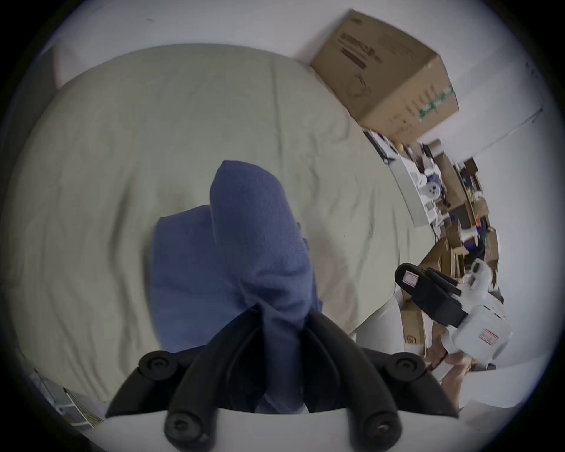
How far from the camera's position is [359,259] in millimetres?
320

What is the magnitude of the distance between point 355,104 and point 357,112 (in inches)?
1.68

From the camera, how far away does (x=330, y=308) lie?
0.851ft

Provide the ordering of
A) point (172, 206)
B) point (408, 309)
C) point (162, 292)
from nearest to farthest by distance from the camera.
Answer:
point (162, 292) < point (172, 206) < point (408, 309)

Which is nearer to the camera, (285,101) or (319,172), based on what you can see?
(319,172)

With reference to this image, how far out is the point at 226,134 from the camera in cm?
27.3

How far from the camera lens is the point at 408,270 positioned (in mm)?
185

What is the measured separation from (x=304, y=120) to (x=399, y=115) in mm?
517

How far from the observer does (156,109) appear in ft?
0.729

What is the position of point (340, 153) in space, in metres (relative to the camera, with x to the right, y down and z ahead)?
(0.155, -0.199, 0.407)

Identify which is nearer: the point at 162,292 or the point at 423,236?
the point at 162,292

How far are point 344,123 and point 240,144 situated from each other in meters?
0.425

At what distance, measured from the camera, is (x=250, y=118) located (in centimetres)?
31.1

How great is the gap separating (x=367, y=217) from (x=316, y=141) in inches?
8.86

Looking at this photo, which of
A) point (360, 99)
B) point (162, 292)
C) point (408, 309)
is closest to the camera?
point (162, 292)

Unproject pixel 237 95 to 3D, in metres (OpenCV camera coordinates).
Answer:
(-0.113, -0.328, 0.323)

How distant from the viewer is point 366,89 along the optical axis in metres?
0.473

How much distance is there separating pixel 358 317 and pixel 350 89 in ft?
2.767

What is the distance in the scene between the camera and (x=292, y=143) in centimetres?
33.6

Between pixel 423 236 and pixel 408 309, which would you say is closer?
pixel 423 236

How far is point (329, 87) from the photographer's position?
1.979 ft

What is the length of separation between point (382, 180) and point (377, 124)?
327mm

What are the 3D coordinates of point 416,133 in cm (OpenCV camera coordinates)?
(74.9, -52.3, 63.6)
